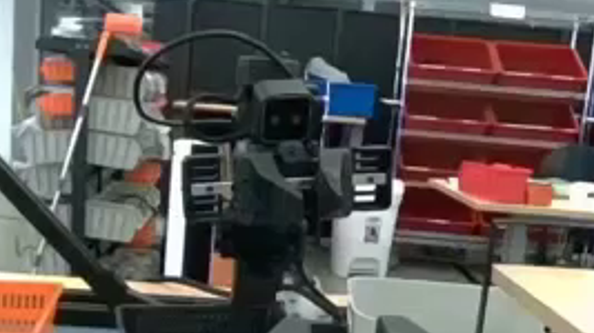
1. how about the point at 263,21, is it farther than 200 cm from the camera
yes
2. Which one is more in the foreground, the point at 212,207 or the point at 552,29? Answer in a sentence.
Between the point at 212,207 and the point at 552,29, the one that comes first in depth is the point at 212,207.
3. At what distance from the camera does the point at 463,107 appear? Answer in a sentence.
The picture puts the point at 463,107 at a depth of 339 cm.
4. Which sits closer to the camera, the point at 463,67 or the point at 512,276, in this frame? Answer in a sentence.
Of the point at 512,276 and the point at 463,67, the one nearer the lens is the point at 512,276.
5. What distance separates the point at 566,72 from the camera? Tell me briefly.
The point at 566,72 is at a depth of 345 cm.
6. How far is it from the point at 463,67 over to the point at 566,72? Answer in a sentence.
As the crow flies, the point at 463,67 to the point at 566,72 is 48 cm.
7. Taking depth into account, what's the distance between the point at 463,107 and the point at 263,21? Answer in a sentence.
The 3D distance between the point at 463,107 and the point at 263,21 comes to 112 cm.
